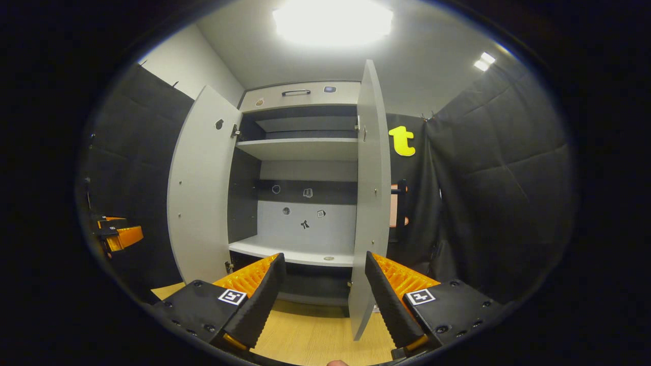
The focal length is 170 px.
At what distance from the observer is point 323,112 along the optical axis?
59.2 centimetres

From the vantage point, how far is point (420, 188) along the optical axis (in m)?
0.923

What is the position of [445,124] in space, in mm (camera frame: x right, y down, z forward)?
(803, -453, 810)

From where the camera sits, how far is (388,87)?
3.637 feet

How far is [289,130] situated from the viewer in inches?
30.87

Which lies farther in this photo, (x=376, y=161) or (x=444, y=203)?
(x=444, y=203)

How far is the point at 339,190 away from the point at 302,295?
21.28 inches

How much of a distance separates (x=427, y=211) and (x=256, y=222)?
99.5 cm

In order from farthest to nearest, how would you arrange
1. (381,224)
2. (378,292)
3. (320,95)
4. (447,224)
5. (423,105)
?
(423,105) > (447,224) > (320,95) > (381,224) > (378,292)

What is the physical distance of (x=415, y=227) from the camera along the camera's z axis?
868 millimetres

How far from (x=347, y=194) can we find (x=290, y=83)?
62.7cm

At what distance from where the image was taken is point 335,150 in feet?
2.048

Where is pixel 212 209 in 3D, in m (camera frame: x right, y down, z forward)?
(-0.375, 0.097, 0.444)

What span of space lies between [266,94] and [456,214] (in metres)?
1.177

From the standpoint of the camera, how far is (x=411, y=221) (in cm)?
88.8

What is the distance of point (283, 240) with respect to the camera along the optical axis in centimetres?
73.0

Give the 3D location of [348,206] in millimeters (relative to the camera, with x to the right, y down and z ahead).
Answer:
(105, 125, 737)

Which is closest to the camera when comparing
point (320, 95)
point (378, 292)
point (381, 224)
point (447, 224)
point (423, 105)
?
point (378, 292)

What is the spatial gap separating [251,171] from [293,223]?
0.346m

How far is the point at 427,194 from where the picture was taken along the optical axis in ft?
2.926

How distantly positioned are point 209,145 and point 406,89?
1.508 meters

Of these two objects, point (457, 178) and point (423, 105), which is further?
point (423, 105)
